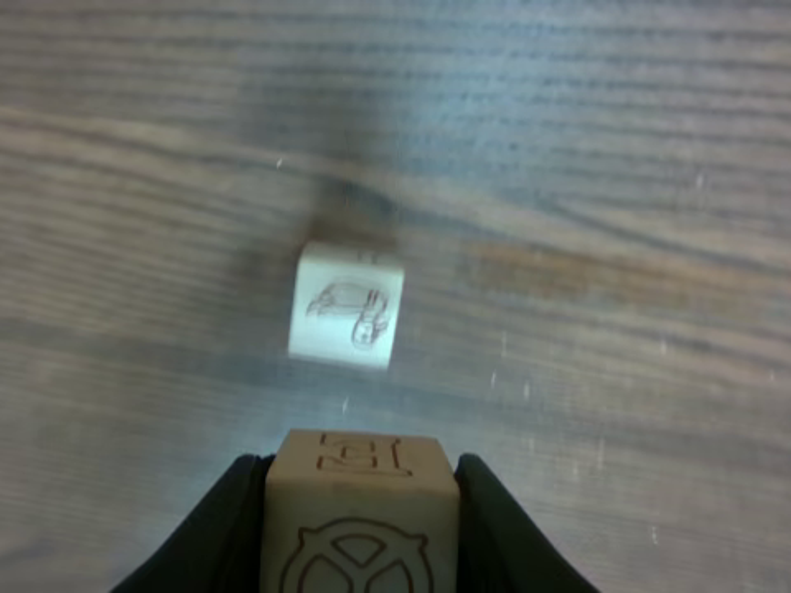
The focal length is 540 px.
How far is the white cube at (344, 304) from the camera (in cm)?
15.6
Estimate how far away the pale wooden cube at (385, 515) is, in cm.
7.8
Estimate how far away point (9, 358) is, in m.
0.192
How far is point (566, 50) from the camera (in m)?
0.164
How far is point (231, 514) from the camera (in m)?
0.071
